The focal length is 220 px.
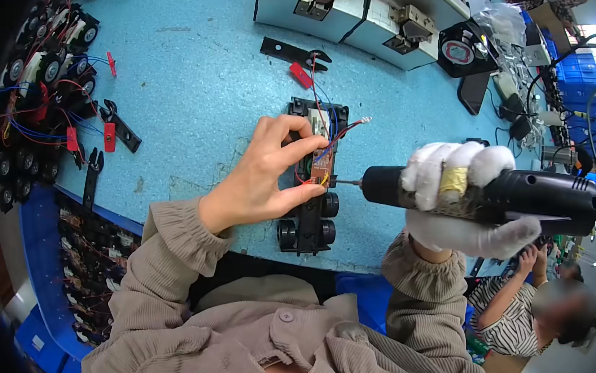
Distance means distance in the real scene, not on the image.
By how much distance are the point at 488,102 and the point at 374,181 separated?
0.474 metres

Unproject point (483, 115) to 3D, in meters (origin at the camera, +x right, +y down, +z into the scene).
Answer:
(0.424, -0.170, 0.363)

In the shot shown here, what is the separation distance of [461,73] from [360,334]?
1.540 ft

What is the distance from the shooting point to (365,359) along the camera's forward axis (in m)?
0.149

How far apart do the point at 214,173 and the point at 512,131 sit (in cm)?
74.3

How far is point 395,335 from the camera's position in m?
0.221

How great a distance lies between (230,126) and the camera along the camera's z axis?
0.261m

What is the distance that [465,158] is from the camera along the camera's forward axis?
11.2 centimetres

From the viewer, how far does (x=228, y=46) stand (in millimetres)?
240

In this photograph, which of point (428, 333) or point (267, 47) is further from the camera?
point (267, 47)

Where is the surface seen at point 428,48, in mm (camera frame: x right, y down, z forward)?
(173, -192, 222)

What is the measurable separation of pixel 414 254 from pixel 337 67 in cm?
26.5

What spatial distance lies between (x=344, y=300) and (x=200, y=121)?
1.265ft

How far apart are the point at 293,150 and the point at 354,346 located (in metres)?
0.199

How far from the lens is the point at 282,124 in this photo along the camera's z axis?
217 millimetres

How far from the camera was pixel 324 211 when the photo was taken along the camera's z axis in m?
0.278

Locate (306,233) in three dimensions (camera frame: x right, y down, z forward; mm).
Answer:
(10, 60, 279)

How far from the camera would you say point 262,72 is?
0.259 m

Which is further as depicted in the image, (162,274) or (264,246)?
(264,246)

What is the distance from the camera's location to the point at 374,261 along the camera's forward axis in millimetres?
342
